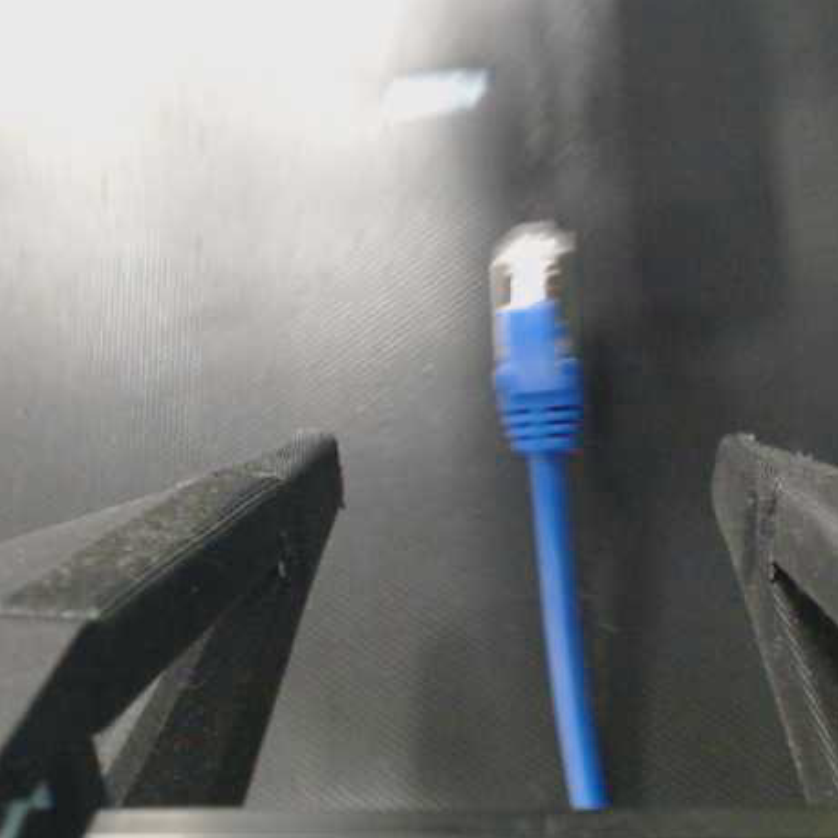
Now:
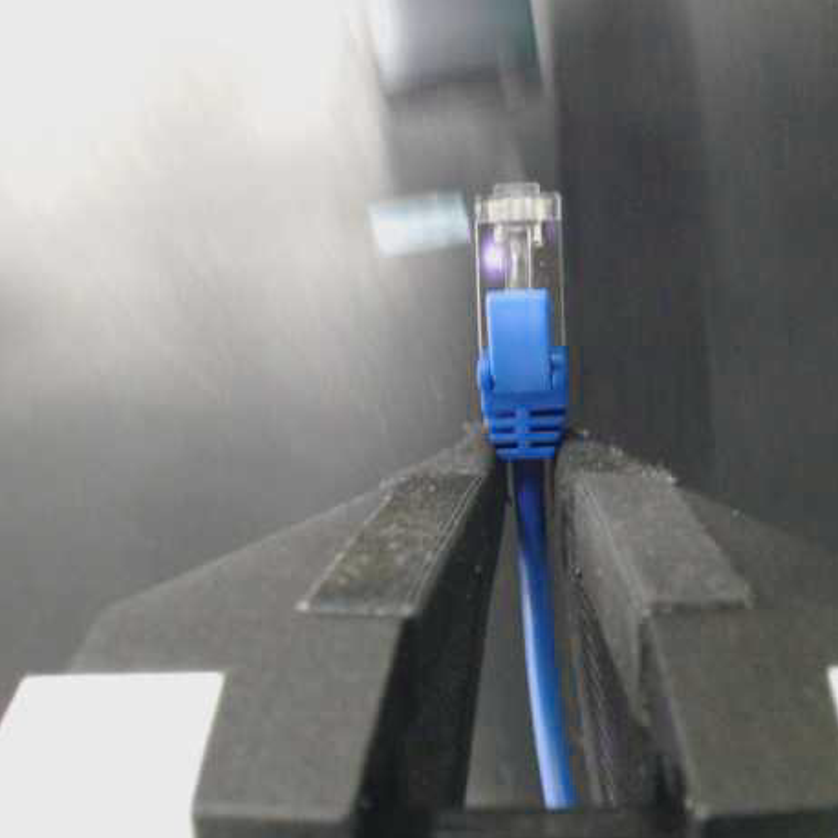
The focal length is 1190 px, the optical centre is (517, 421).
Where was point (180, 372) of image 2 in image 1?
[181, 240]
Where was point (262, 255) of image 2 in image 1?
[272, 119]
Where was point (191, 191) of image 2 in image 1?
[197, 53]
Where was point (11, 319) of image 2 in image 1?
[4, 184]
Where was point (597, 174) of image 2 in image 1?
[629, 38]
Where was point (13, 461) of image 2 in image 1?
[2, 332]
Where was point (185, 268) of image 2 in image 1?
[190, 132]
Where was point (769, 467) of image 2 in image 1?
[809, 344]
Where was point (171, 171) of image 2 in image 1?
[176, 32]
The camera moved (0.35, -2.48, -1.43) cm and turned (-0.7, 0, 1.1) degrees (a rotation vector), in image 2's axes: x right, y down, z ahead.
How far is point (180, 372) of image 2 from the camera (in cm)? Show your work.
Match in image 1: (181, 240)
Lens distortion: small
With the camera's turn undone = (181, 240) rotated by (0.7, 0, -1.1) degrees = (177, 232)
Parallax in y = 232 - 372 = -140 px
Pixels from centre = 232 - 421 = -189 px
Depth = (focal length * move down - pixels from centre * move ahead) / parallax = (1190 * (-2.48) - (-189) * (-1.43)) / (-140) = (-2951.2 - 270.27) / (-140) = -3221.47 / (-140) = 23.0 cm
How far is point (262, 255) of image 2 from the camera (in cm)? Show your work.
Match in image 1: (272, 119)
Lens distortion: small
With the camera's turn undone = (272, 119) rotated by (0.7, 0, -1.1) degrees = (265, 108)
Parallax in y = 108 - 255 = -147 px
Pixels from centre = 108 - 421 = -313 px
Depth = (focal length * move down - pixels from centre * move ahead) / parallax = (1190 * (-2.48) - (-313) * (-1.43)) / (-147) = (-2951.2 - 447.59) / (-147) = -3398.79 / (-147) = 23.1 cm
